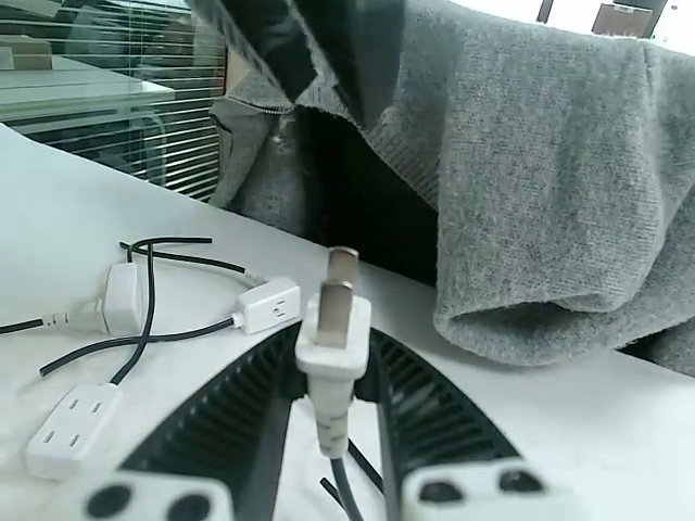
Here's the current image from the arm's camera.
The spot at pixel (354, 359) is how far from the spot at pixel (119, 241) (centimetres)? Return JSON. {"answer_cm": 42.9}
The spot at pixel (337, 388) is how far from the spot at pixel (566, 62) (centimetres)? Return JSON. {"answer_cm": 28.2}
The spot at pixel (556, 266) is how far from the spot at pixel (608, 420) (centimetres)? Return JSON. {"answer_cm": 14.1}
